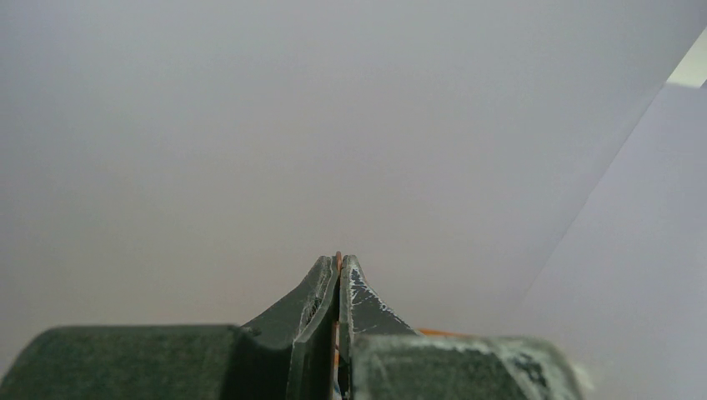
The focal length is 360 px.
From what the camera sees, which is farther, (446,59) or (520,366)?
(446,59)

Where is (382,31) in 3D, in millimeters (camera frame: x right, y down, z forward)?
(36, -267, 555)

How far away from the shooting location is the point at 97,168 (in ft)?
1.765

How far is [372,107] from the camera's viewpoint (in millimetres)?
607

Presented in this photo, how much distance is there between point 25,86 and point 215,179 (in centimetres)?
26.4

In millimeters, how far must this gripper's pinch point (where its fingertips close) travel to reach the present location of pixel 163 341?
117

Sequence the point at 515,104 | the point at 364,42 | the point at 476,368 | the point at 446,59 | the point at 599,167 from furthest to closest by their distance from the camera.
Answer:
the point at 599,167 → the point at 515,104 → the point at 446,59 → the point at 364,42 → the point at 476,368

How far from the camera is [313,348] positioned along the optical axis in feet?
0.198

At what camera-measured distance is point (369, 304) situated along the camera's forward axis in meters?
0.091

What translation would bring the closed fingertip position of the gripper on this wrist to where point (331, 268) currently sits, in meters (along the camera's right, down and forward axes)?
(-0.002, -0.003, -0.025)

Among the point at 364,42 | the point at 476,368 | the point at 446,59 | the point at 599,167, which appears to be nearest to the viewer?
the point at 476,368

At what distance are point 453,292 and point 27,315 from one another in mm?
830

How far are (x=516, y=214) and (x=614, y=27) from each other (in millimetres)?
403

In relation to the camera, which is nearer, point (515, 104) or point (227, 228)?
point (227, 228)

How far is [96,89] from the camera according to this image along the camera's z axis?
19.34 inches

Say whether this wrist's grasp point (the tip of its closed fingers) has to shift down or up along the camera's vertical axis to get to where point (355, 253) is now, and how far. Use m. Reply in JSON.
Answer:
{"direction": "down", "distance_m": 0.078}

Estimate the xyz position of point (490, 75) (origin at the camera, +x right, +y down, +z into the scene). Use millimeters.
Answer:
(236, -229, 639)

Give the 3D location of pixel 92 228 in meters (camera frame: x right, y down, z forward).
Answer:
(-0.431, 0.041, 0.575)

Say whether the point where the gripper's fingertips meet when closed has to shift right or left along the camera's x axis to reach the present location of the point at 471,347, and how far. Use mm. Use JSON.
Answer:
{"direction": "right", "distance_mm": 18}

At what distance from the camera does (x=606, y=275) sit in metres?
0.793

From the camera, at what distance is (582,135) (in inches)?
29.91

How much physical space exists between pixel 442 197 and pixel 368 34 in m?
0.344

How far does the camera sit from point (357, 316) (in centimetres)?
8.3

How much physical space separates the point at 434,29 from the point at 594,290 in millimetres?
676

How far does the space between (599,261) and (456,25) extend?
62.2 centimetres

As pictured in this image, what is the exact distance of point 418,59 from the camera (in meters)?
0.590

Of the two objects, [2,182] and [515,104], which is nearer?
[2,182]
